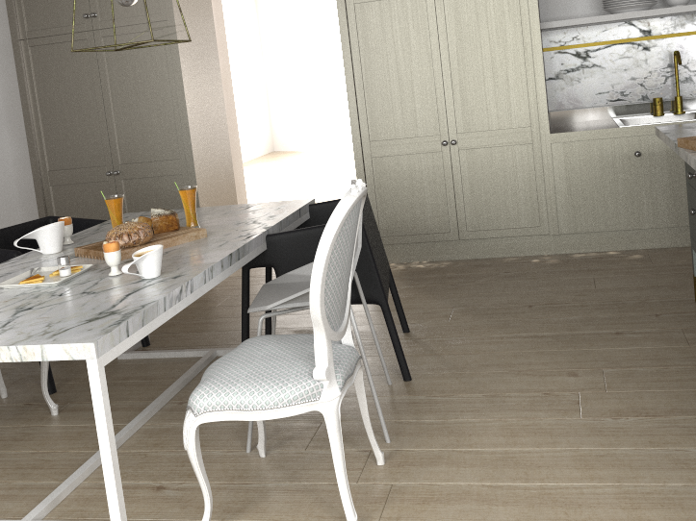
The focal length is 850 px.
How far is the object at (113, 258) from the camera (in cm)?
251.0
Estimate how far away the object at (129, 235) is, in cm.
281.7
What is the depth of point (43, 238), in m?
2.92
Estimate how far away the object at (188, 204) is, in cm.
309.8
